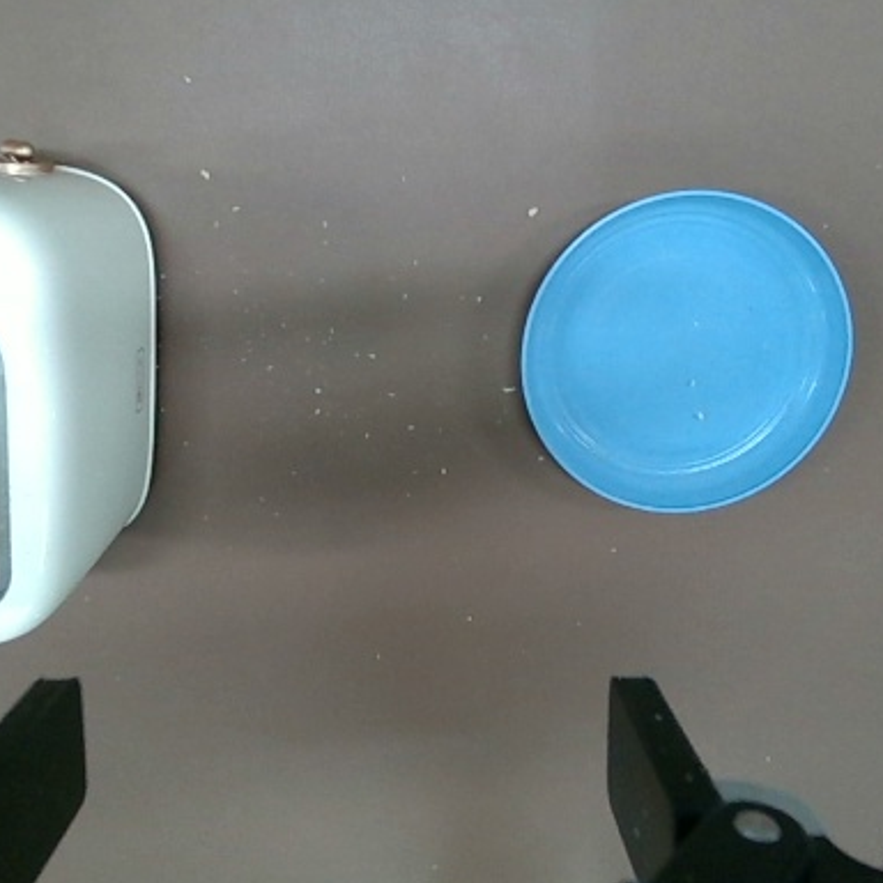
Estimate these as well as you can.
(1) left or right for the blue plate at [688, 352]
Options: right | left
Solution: right
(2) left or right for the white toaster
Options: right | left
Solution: left
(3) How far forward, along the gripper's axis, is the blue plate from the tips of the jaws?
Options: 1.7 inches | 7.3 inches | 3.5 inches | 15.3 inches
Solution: 15.3 inches
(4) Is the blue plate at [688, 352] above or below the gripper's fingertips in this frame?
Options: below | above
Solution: above
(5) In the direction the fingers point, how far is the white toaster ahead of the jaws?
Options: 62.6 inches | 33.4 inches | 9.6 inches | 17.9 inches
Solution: 9.6 inches
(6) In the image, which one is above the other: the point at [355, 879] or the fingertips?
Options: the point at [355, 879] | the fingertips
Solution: the fingertips
